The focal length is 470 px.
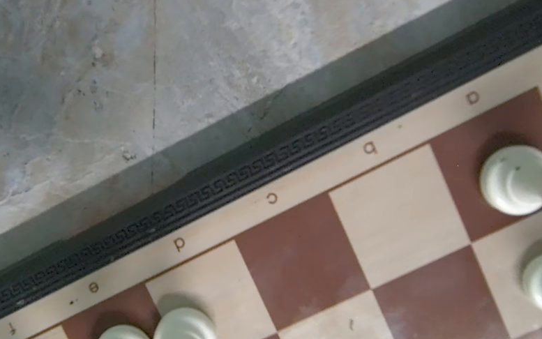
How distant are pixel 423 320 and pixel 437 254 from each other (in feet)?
0.064

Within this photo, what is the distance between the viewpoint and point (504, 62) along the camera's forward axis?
0.485ft

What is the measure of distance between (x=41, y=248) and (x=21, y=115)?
0.044 metres

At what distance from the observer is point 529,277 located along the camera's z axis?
0.153 meters

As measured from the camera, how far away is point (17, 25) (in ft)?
0.465

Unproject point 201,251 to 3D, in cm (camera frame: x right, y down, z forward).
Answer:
(-2.2, 2.4, 14.4)

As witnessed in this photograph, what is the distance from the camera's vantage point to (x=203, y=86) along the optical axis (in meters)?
0.152

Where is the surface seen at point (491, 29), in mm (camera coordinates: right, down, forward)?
(59, -37, 148)

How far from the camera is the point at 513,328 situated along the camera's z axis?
0.519 feet

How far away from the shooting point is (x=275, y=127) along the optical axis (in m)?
0.153

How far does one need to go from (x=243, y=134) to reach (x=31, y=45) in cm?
7.5

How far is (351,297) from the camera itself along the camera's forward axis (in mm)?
151

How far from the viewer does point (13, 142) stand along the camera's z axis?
0.147 metres

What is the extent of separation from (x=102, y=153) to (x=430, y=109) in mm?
101

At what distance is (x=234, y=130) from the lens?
0.508 feet

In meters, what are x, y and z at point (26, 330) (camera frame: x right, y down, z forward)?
(-0.080, 0.049, 0.141)

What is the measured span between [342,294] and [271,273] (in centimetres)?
2.2

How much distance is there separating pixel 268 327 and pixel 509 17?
108 millimetres
